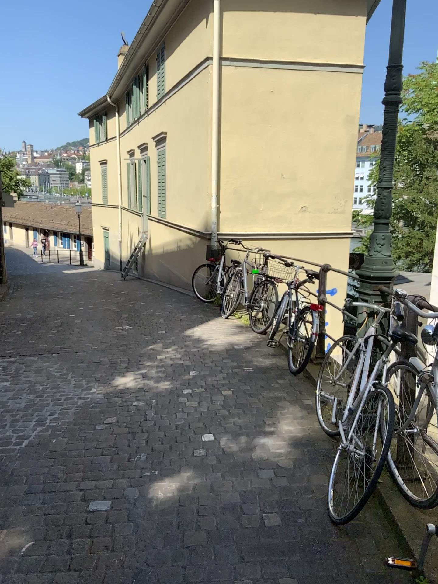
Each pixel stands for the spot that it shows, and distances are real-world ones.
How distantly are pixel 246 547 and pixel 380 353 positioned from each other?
1252 mm

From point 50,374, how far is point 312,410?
252cm

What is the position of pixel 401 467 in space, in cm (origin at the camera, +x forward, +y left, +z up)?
(260, -97, -94)

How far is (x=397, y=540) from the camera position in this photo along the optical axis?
2.14 meters

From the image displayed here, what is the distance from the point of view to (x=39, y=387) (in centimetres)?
429

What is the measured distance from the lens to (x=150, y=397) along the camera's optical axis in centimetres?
399

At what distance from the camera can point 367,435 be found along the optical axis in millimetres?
2361

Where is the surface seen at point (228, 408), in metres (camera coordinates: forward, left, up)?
(3.72, -0.06, -0.90)

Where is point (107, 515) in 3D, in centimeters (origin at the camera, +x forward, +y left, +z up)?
(237, 55, -109)

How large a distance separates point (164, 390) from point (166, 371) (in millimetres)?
534

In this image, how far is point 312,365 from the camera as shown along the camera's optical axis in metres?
4.77

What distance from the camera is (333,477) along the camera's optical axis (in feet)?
8.07

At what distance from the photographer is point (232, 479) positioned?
2.67 metres

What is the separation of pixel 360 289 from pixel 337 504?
1373 mm

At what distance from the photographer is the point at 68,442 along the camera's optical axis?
3.18m

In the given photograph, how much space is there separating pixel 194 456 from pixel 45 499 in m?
0.86

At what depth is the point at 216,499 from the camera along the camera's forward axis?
2479 millimetres
